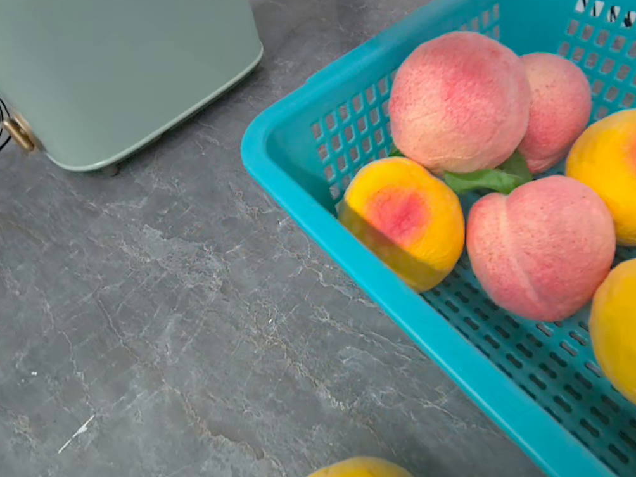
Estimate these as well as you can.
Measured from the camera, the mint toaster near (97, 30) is 13.0 in away.
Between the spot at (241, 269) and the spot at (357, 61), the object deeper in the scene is the spot at (241, 269).
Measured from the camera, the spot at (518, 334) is 9.7 in away.
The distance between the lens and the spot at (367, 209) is 9.3 in.
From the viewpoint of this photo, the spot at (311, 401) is 9.7 in away.
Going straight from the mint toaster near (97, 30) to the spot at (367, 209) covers 9.9 in.
